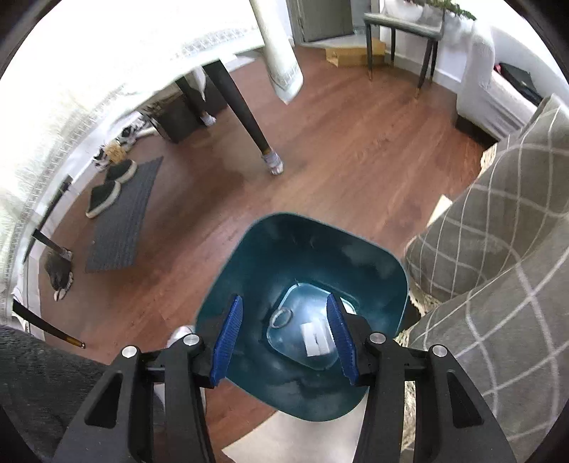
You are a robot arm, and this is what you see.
### depth of the surface at (433, 209)
I need it in millimeters. Tell me briefly.
The surface at (433, 209) sits about 555 millimetres away.

### is the camera less than 30 millimetres away from the surface at (445, 383)
(yes/no)
no

### Can you tell if the surface at (304, 360) is closer to the camera than the surface at (99, 261)? (yes/no)
yes

